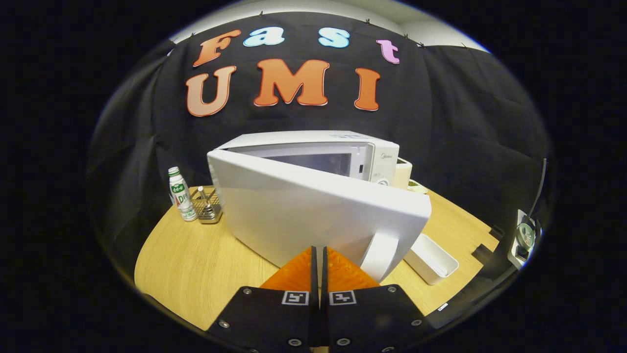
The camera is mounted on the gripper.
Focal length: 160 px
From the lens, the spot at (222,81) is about 55.2cm away.
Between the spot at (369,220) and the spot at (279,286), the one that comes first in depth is the spot at (279,286).
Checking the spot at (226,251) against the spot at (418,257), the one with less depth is the spot at (418,257).
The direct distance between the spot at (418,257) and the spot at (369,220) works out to 22.5cm.
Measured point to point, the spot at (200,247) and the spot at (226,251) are 8.4cm apart.
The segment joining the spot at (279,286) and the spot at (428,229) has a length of 42.9cm.
